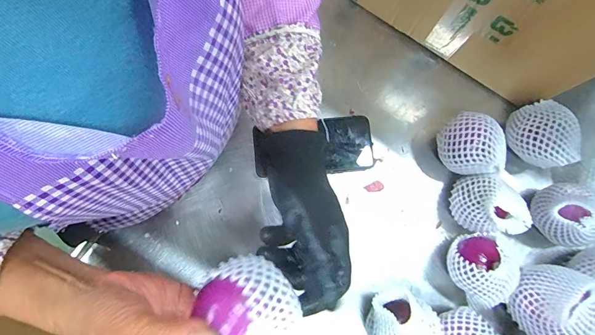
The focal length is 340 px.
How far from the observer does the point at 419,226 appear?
481 millimetres

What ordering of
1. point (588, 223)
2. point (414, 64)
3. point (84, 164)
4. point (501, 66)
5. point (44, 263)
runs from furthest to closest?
1. point (414, 64)
2. point (501, 66)
3. point (588, 223)
4. point (44, 263)
5. point (84, 164)

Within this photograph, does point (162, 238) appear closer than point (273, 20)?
No

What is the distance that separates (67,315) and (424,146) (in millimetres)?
463

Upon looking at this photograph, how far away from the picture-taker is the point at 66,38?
0.16 metres

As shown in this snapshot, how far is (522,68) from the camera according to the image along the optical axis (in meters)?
0.44

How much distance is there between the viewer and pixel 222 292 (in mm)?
258

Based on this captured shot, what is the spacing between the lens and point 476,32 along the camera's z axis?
1.431ft

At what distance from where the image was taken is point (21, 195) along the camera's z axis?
0.624 ft

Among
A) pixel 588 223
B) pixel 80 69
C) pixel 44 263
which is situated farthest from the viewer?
pixel 588 223

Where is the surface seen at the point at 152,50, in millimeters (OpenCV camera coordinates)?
(-81, -66, 193)

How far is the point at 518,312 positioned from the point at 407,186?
0.21 metres

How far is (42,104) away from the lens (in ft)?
0.55

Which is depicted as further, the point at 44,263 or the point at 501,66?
the point at 501,66

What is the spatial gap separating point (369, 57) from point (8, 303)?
1.662 feet

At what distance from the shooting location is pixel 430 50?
0.54 metres

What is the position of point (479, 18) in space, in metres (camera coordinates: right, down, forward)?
(0.218, -0.178, 0.413)

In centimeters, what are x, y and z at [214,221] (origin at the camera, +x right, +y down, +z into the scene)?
(-11.5, 7.5, 47.5)

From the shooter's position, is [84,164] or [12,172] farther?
[84,164]

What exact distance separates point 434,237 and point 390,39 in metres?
0.31

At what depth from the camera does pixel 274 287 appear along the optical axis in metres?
0.27

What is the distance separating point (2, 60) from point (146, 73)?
0.221ft

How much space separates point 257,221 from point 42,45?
1.168 feet
